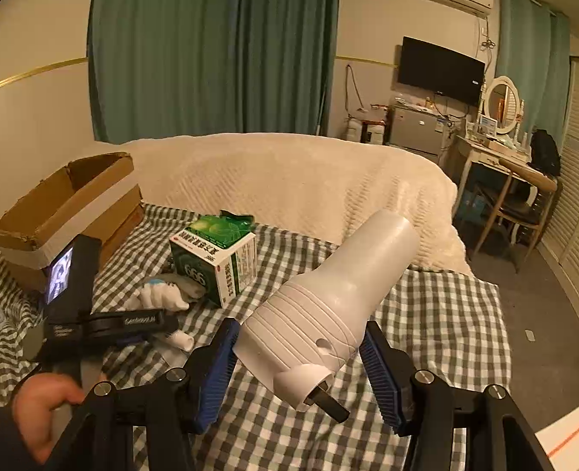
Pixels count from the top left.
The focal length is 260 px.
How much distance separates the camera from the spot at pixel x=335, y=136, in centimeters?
220.9
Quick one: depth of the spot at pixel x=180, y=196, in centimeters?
53.6
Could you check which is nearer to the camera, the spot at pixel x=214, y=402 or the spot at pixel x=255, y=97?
spot at pixel x=214, y=402
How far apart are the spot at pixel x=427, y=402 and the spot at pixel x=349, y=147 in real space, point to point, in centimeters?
66.8
